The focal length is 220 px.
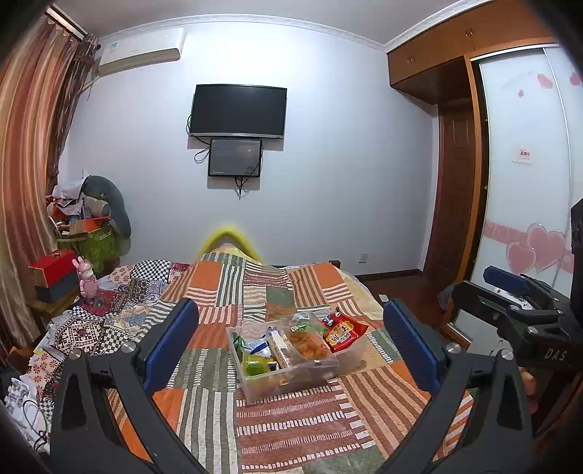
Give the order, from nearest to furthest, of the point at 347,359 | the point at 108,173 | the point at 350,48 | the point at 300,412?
the point at 300,412, the point at 347,359, the point at 108,173, the point at 350,48

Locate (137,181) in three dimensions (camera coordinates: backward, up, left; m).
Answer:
(-1.460, 0.444, 1.253)

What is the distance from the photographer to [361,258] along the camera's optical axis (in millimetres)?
2134

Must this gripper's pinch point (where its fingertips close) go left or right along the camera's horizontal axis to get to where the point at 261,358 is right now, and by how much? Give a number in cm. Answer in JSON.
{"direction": "left", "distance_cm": 5.7}

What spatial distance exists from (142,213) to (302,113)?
1.55 m

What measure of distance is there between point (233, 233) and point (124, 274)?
927 mm

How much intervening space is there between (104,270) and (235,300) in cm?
97.4

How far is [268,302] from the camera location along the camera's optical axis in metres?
0.76

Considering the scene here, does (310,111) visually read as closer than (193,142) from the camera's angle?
No

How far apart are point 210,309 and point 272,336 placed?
1.259 feet

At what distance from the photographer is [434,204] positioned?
6.904ft

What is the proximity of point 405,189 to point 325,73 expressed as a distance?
1.37 meters

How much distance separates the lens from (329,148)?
177.7 centimetres

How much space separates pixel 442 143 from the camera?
6.125 ft

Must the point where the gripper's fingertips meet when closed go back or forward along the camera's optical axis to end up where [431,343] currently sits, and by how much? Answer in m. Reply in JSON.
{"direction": "back", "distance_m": 0.062}

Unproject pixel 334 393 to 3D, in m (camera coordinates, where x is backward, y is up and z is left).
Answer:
(-0.329, -0.286, -0.077)

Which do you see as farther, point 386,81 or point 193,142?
point 386,81

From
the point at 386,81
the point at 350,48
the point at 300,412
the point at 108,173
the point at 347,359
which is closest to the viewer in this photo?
the point at 300,412

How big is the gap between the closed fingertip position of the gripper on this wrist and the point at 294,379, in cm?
30.2

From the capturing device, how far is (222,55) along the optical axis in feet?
4.44

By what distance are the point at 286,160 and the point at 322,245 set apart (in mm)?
800

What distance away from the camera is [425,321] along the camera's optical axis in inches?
58.08

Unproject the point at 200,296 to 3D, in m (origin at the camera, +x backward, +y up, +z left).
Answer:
(-0.754, -0.225, 0.339)

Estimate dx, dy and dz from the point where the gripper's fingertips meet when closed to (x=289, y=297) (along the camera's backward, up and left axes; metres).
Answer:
(-0.692, -0.197, 0.009)

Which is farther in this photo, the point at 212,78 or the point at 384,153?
the point at 384,153

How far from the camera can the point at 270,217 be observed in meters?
1.81

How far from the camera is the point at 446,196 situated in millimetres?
1904
